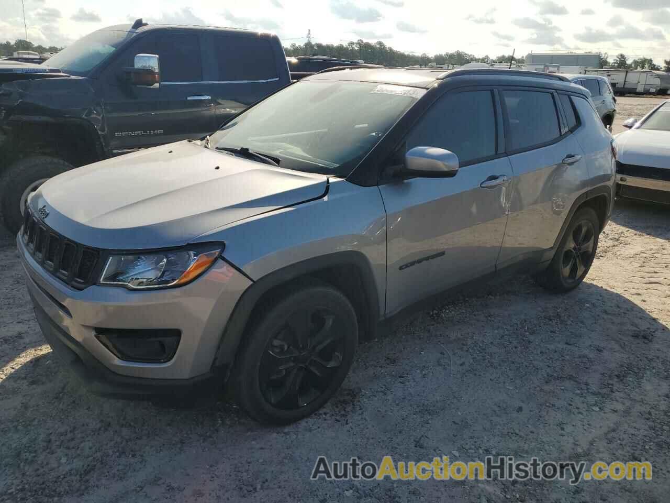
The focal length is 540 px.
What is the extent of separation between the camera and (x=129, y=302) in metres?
2.20

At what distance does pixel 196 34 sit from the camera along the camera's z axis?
20.0 feet

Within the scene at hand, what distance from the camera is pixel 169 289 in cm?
222

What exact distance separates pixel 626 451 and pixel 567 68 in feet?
156

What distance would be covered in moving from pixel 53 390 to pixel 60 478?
73 cm

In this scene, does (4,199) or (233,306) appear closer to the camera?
(233,306)

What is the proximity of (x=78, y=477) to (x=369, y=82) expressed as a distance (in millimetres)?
2711

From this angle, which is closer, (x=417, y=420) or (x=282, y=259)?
(x=282, y=259)

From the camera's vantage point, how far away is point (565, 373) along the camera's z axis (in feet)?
11.4

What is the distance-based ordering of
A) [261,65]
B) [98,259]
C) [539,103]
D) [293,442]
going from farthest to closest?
1. [261,65]
2. [539,103]
3. [293,442]
4. [98,259]

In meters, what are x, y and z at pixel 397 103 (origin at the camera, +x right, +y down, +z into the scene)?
(0.36, -0.86, 3.18)

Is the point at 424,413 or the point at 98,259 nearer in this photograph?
the point at 98,259

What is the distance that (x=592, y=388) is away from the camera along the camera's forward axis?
10.9 ft

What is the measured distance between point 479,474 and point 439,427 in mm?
359

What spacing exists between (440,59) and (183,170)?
42.8 m

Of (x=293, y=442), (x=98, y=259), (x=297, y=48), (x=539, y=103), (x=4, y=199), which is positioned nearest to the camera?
(x=98, y=259)

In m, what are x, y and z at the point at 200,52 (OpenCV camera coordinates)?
(-1.53, -2.25, 6.16)

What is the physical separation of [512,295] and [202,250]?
3193 mm

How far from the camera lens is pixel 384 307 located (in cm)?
302

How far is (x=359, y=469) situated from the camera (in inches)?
102

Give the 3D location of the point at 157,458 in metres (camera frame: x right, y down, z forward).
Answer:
(-0.84, 0.98, 2.57)

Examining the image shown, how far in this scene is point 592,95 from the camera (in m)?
12.5

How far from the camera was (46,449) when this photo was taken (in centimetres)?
258
